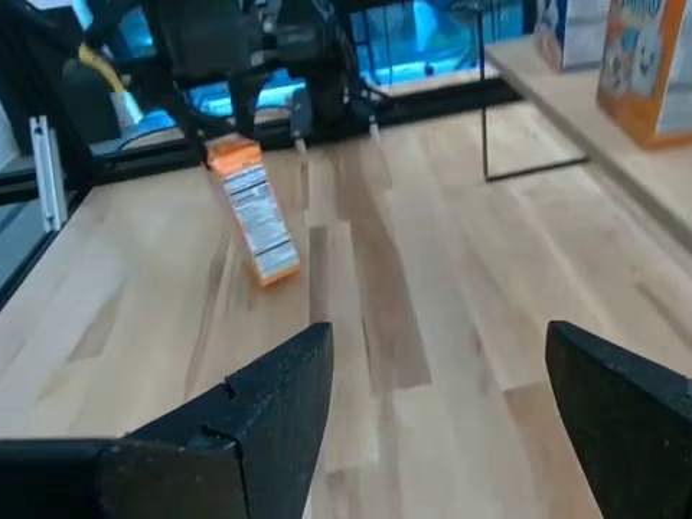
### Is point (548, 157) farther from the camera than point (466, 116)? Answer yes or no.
No

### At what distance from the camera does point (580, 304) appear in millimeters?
Approx. 349mm

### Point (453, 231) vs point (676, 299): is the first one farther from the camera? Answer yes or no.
Yes

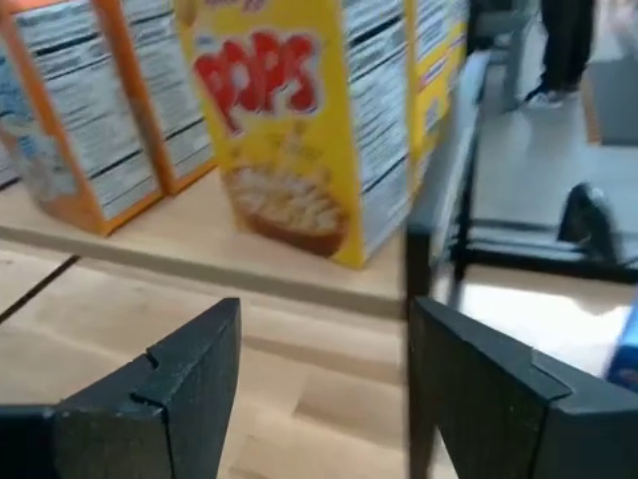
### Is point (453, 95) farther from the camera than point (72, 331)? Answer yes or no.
No

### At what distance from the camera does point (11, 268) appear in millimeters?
Approx. 471mm

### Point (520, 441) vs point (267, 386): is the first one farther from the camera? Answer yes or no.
No

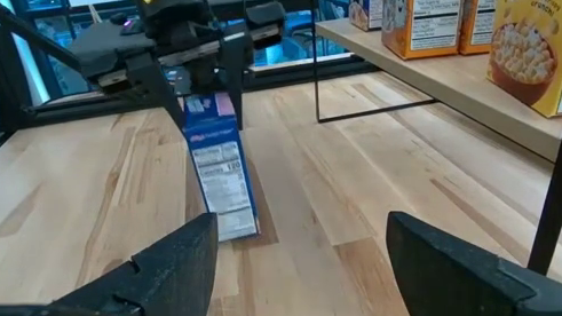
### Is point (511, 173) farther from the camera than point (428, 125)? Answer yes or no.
No

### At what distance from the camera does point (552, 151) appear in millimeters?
Approx. 174mm

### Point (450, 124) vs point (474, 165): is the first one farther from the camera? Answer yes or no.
Yes

